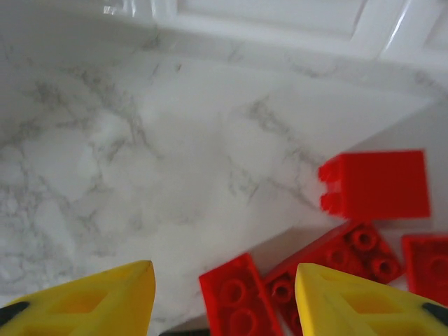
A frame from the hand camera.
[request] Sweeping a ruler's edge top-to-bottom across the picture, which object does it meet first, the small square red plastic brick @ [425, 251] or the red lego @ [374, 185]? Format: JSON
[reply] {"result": "the red lego"}
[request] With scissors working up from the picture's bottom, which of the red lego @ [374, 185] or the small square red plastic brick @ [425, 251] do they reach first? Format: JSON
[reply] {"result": "the small square red plastic brick"}
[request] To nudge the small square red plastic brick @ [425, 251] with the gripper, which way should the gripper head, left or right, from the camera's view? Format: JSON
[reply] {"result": "right"}
